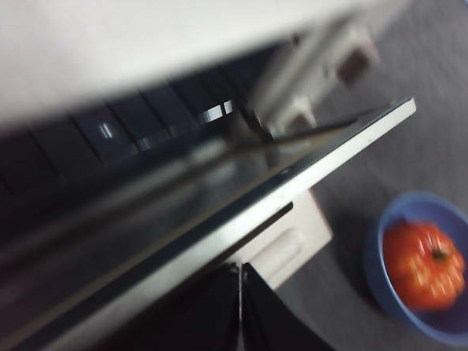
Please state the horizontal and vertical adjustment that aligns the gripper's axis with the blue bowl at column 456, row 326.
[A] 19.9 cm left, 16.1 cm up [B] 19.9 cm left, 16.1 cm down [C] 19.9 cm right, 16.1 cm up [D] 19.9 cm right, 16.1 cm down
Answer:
[D]
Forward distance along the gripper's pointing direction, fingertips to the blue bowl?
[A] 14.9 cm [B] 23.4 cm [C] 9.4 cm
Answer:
[A]
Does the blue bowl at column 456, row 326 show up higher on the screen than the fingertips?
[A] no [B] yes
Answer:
[A]
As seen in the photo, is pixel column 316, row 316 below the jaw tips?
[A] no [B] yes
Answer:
[B]
